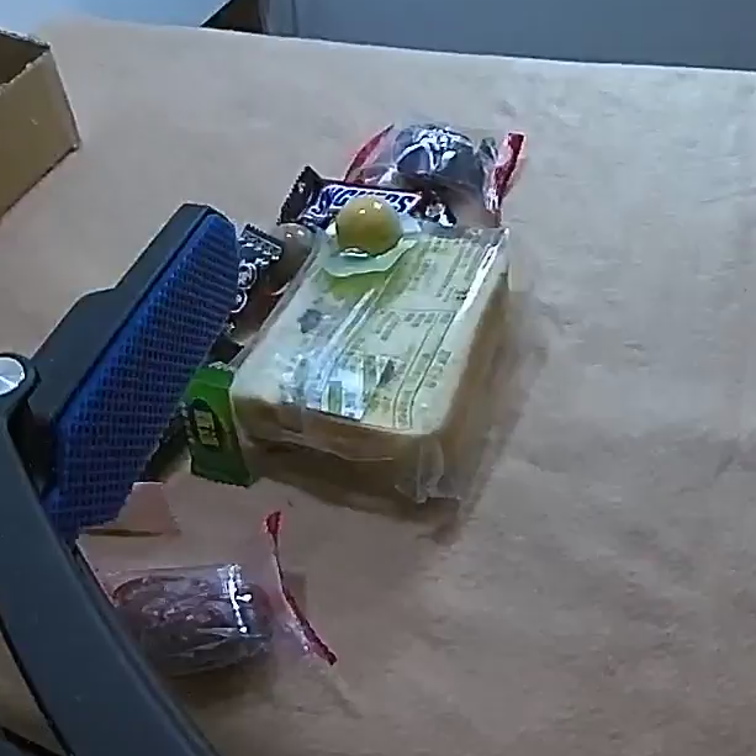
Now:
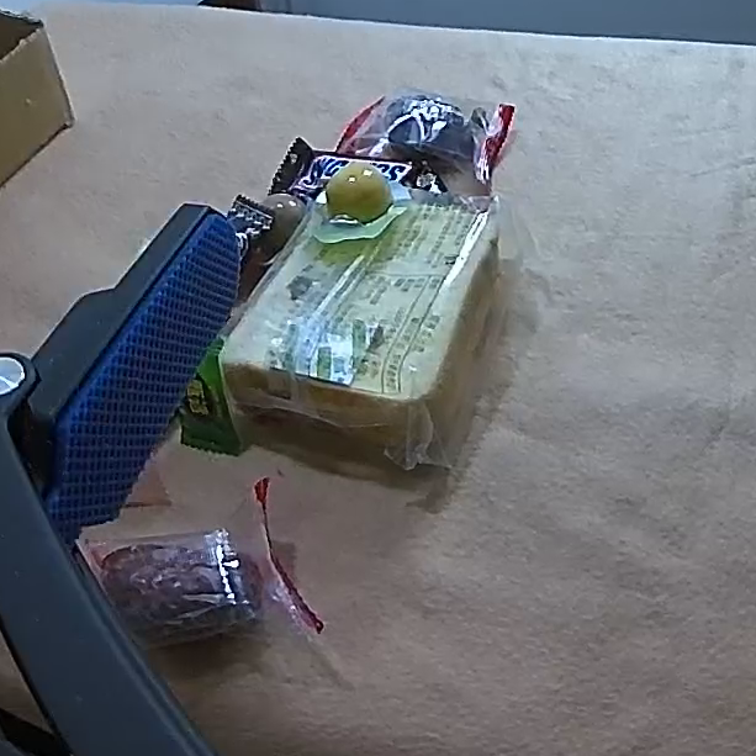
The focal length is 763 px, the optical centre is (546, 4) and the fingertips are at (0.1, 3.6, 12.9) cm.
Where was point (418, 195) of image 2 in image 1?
[428, 227]
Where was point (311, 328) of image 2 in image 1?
[322, 362]
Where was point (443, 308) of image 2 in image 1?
[454, 343]
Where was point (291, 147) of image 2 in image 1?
[300, 176]
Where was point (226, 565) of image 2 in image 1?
[239, 598]
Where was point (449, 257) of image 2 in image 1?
[460, 291]
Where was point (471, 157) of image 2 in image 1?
[480, 186]
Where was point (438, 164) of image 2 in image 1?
[447, 194]
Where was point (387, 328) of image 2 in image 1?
[398, 363]
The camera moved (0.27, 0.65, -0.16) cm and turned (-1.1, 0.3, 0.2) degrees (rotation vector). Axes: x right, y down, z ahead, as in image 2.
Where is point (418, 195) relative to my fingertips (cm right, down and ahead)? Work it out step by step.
In image 1: (428, 227)
Lens distortion: too large to triangulate
Depth ≈ 29.7 cm
Right of the camera ≈ -5.2 cm
Down from the camera ≈ 7.7 cm
From the fingertips = (right, down, depth) - fingertips = (-5.2, 7.7, 29.7) - (0.1, 3.6, 12.9) = (-5.3, 4.1, 16.8) cm
Would closing now pinch that exact spot? no
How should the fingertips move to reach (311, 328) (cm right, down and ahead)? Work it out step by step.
In image 1: (322, 362)
Lens distortion: too large to triangulate
Depth ≈ 23.4 cm
Right of the camera ≈ -8.0 cm
Down from the camera ≈ 11.0 cm
From the fingertips = (right, down, depth) - fingertips = (-8.0, 11.0, 23.4) - (0.1, 3.6, 12.9) = (-8.1, 7.4, 10.5) cm
Would closing now pinch that exact spot? no
